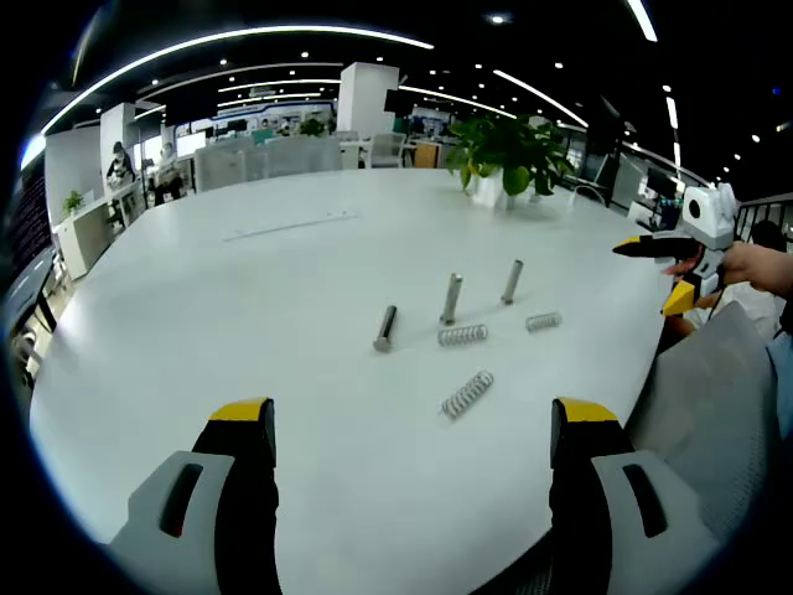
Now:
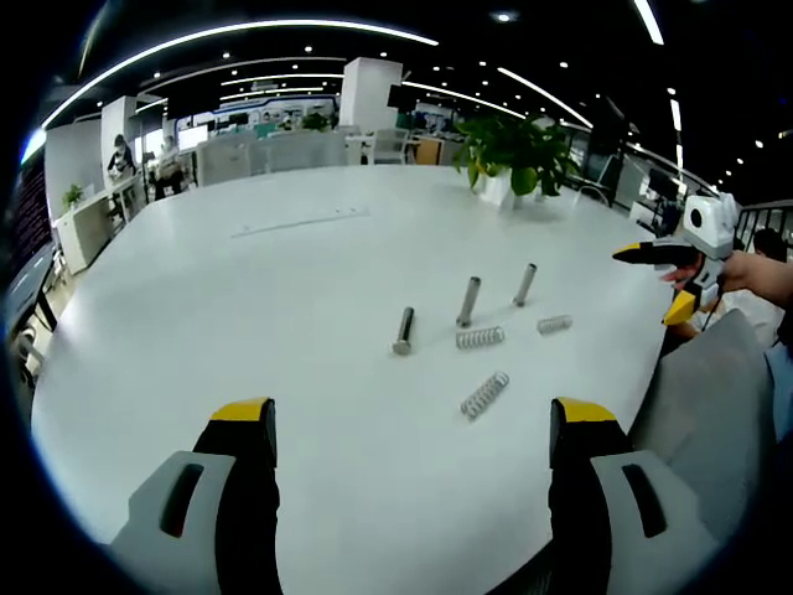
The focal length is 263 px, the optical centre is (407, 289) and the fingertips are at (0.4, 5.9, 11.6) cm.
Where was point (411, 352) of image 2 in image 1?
[393, 350]
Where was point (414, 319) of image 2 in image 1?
[396, 317]
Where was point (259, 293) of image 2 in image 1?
[250, 293]
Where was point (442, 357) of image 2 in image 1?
[425, 355]
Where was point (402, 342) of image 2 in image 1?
[382, 339]
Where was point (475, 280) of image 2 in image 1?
[456, 277]
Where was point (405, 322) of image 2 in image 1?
[387, 320]
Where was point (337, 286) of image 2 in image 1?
[324, 286]
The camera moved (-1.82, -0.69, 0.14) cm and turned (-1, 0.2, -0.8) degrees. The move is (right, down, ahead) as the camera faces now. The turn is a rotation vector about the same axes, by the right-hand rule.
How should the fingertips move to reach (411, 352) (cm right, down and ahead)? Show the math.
Match in image 1: (393, 350)
Lens distortion: small
With the camera's turn undone = (393, 350) rotated by (1, -0.2, 0.8) degrees = (391, 345)
Shift in x = 391 - 411 = -20 px
Pixels from centre = 391 - 407 = -16 px
Depth = (focal length * move right - pixels from centre * move ahead) / shift = (263 * (-1.82) - (-16) * 0.14) / (-20) = (-478.66 - (-2.24)) / (-20) = -476.42 / (-20) = 23.8 cm
Right of the camera ~ 0.5 cm
Down from the camera ~ 5.9 cm
From the fingertips = (right, down, depth) - fingertips = (0.5, 5.9, 23.8) - (0.4, 5.9, 11.6) = (0.1, 0.0, 12.2) cm
If I closed now, would that point be between the fingertips? no
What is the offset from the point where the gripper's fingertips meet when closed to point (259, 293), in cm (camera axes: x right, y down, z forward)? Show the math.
Match in image 1: (250, 293)
Lens distortion: too large to triangulate
Estimated depth ~ 28.6 cm
Right of the camera ~ -18.1 cm
Down from the camera ~ 0.5 cm
From the fingertips = (right, down, depth) - fingertips = (-18.1, 0.5, 28.6) - (0.4, 5.9, 11.6) = (-18.5, -5.4, 17.0) cm
If I closed now, would that point be between the fingertips? no
